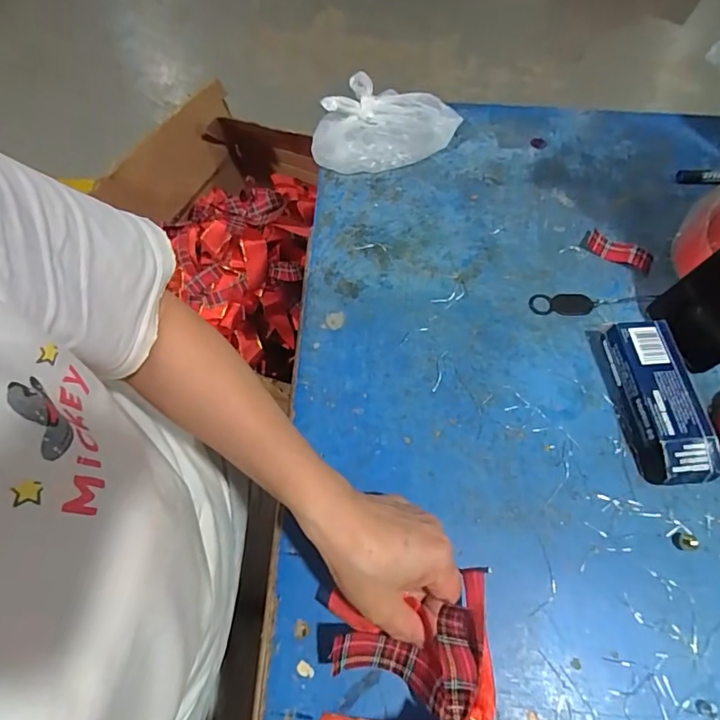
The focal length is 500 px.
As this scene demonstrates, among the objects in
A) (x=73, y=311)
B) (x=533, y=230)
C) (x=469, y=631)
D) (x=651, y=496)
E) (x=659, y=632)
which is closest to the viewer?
(x=73, y=311)

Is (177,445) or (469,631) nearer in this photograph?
(469,631)

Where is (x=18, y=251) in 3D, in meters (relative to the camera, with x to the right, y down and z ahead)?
(-0.158, -0.050, 0.229)

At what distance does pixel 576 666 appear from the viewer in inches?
14.87

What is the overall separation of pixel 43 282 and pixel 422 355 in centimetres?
32.1

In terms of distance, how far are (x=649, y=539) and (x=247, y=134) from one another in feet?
3.153

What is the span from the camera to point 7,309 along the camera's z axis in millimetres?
216

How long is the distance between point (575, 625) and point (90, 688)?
1.080 ft

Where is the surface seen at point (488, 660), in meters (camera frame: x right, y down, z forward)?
(0.084, 0.196, 0.337)

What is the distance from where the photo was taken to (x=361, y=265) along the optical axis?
1.706 feet

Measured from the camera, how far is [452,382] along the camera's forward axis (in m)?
0.467

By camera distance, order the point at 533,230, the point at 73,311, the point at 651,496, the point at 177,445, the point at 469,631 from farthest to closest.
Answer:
the point at 533,230, the point at 177,445, the point at 651,496, the point at 469,631, the point at 73,311

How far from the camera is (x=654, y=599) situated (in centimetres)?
39.5

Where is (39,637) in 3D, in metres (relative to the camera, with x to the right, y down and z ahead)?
(-0.134, 0.116, 0.212)

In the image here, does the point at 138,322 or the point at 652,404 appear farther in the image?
the point at 652,404

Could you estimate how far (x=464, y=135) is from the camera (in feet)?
1.989

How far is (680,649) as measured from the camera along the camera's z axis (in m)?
0.381

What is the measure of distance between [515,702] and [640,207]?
1.645 ft

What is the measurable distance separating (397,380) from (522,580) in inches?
7.51

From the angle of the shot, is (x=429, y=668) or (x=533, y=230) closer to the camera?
(x=429, y=668)

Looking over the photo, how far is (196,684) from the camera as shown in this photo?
435 mm

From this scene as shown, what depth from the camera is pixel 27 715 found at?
0.677 feet

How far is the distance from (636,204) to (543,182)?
4.18 inches
